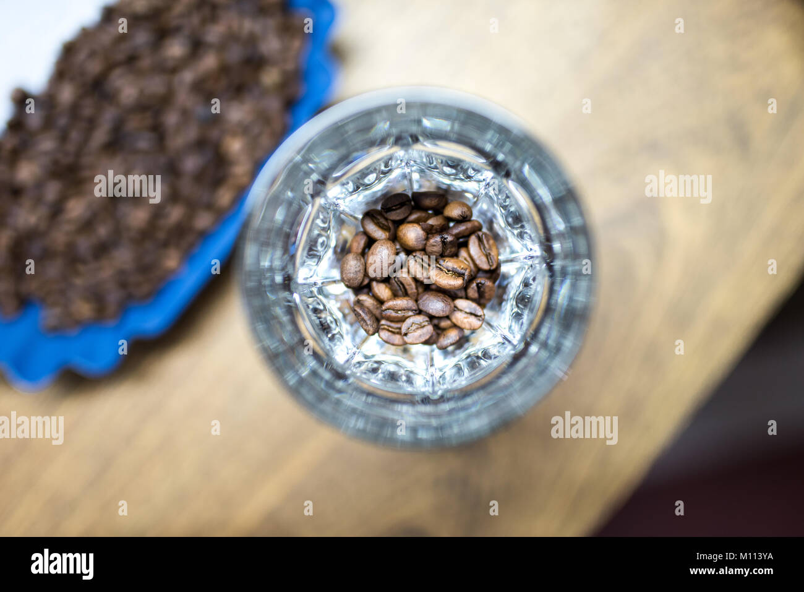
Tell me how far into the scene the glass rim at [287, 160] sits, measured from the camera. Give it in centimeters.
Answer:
Depth: 16.1 centimeters.
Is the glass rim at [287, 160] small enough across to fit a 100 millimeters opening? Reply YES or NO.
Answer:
YES
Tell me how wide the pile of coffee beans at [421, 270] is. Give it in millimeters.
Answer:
It's about 40 millimeters across.
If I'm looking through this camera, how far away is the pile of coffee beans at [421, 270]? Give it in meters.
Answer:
About 0.175 meters from the camera.
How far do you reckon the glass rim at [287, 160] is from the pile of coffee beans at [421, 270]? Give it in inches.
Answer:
1.7 inches or so.
